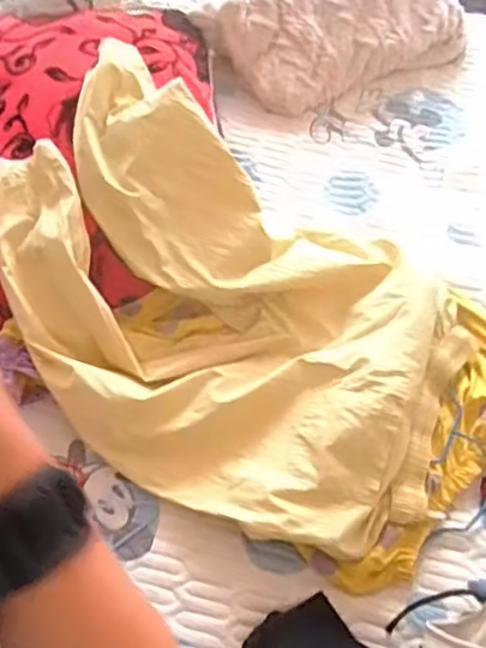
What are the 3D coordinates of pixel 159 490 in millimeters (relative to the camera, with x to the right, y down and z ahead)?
(-102, 203, 802)

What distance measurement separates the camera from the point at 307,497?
2.548 feet

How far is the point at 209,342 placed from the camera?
2.972 feet

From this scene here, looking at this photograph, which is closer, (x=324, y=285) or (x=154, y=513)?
(x=154, y=513)

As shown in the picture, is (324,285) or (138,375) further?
(324,285)

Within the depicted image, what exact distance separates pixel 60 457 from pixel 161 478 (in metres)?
0.137

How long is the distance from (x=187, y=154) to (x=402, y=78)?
53.4 centimetres

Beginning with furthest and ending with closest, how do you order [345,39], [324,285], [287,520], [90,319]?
[345,39] → [324,285] → [90,319] → [287,520]

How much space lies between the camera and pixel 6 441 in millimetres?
257

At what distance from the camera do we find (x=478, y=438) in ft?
2.860

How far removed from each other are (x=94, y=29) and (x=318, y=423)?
0.709 meters

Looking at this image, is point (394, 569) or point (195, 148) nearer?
point (394, 569)

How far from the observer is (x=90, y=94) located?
95.5 cm

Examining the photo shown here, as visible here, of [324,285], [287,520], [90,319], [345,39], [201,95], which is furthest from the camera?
[345,39]

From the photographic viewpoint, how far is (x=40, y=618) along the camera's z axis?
0.267m

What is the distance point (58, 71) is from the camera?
1005 mm

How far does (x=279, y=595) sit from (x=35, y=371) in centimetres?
40.5

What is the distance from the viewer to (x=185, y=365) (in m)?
0.876

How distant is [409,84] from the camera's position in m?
1.250

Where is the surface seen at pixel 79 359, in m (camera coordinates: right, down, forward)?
(-0.209, 0.046, 0.847)

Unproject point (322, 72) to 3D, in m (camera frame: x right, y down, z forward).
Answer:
(0.135, -0.433, 1.204)

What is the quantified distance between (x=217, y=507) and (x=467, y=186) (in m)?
0.689

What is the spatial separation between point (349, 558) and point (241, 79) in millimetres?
848
